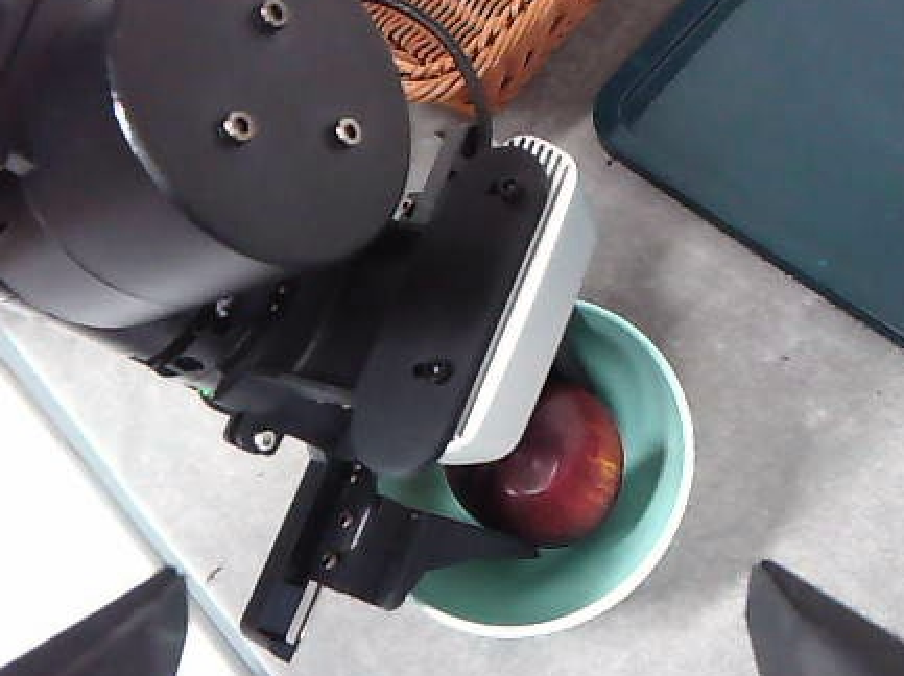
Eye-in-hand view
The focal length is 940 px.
sideways move needed to align with the dark tray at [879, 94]? Tell me briefly.
Just about 16.6 cm right.

Are my finger tips less than 10 cm off from the teal bowl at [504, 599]? Yes or no?
No

Looking through the gripper camera, what's the vertical distance between the gripper's aim line and the dark tray? Tell me briefly.
Looks like 3.7 cm up.

how far in front of the tool tip is the dark tray, along the approach
Tell me briefly.
The dark tray: 29.2 cm.

